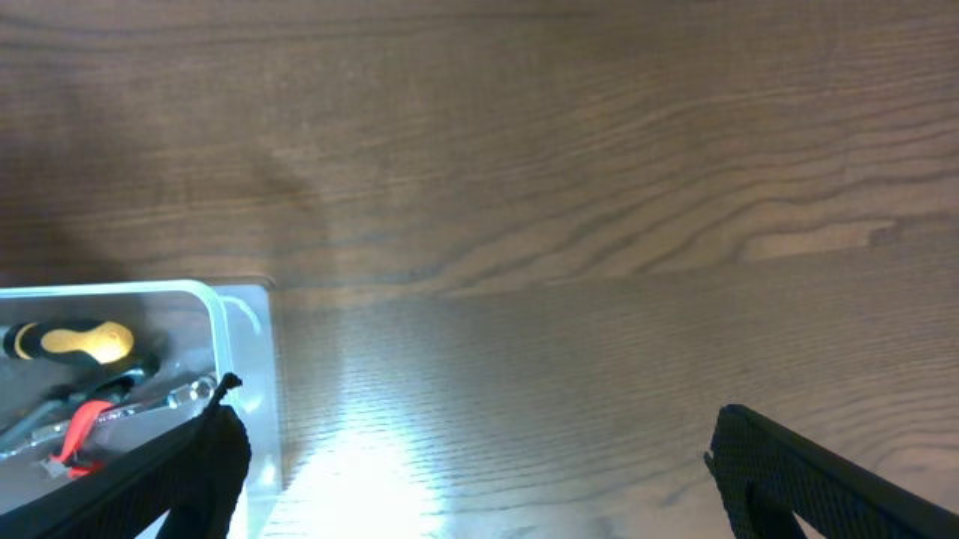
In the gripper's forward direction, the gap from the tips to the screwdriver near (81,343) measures 0.193 m.
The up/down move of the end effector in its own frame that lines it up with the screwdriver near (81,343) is 0.106 m down.
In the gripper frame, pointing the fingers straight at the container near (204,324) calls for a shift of 0.197 m left and 0.111 m down.
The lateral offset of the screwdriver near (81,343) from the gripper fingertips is 0.260 m left.
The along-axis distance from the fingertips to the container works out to 0.227 m.
